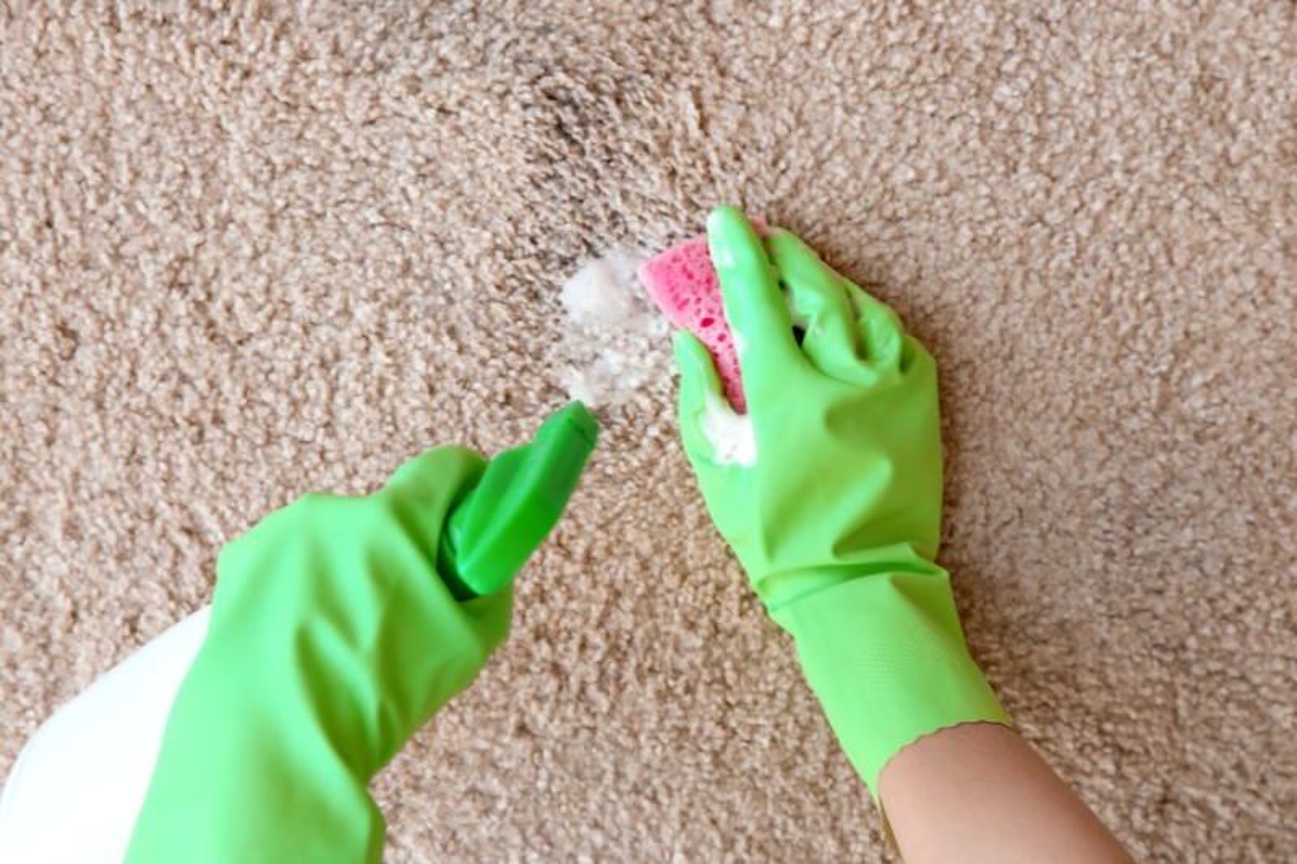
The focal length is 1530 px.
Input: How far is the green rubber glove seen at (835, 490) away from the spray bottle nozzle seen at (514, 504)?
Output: 19.6 cm
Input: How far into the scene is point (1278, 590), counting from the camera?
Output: 69.9 cm
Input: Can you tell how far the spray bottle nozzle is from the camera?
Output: 53.6 cm
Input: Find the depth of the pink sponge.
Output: 69.2 cm
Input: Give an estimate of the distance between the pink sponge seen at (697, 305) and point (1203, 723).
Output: 30.0 cm
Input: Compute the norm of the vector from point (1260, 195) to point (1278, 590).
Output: 18.1 cm
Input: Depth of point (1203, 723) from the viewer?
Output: 70.0 cm
